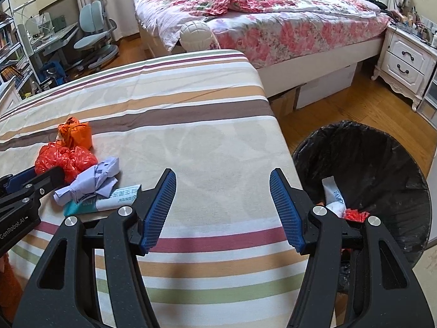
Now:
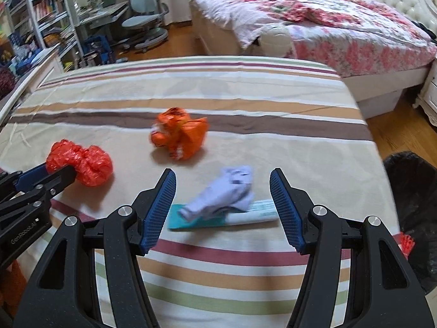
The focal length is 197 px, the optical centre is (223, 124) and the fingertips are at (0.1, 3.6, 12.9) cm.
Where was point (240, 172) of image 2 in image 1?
[104, 163]
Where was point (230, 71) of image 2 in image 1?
[132, 76]
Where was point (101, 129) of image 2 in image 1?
[33, 147]
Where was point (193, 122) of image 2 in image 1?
[78, 127]
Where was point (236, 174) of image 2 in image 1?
[100, 164]
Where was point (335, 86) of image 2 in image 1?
[234, 68]
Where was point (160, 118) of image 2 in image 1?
[58, 128]
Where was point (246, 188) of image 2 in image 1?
[105, 176]
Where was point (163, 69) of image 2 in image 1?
[82, 86]
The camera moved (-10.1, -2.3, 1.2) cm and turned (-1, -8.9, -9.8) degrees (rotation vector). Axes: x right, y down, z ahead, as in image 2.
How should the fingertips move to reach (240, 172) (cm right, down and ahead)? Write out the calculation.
In image 1: (104, 163)
Lens distortion: too large to triangulate
Depth by eye ≈ 15.4 cm
Right of the camera ≈ 1.4 cm
Down from the camera ≈ 3.9 cm
Offset = (right, down, depth) - fingertips = (1.4, 3.9, 15.4) - (0.1, 3.6, 12.9) = (1.3, 0.3, 2.5) cm
Would the fingertips close on that exact spot? no
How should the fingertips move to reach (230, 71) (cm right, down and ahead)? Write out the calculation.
In image 1: (132, 76)
Lens distortion: too large to triangulate
Depth by eye ≈ 31.1 cm
Right of the camera ≈ 1.1 cm
Down from the camera ≈ -8.6 cm
Offset = (right, down, depth) - fingertips = (1.1, -8.6, 31.1) - (0.1, 3.6, 12.9) = (1.0, -12.2, 18.2) cm
Would the fingertips close on that exact spot? no
